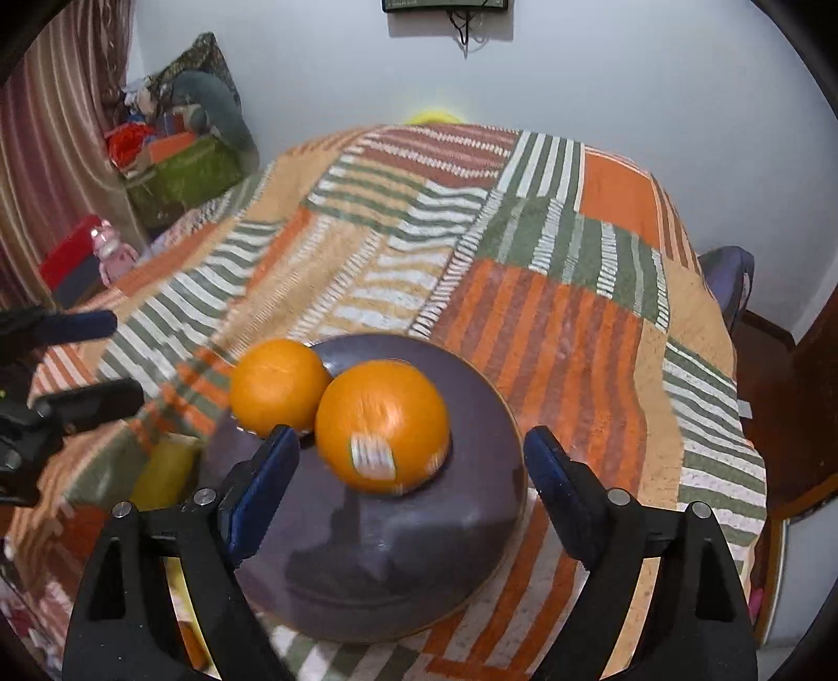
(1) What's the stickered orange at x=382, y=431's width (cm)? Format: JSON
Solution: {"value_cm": 6.5}
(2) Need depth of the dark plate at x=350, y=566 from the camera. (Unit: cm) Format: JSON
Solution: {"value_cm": 13.8}
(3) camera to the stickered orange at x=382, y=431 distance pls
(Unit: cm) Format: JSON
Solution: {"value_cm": 13.7}
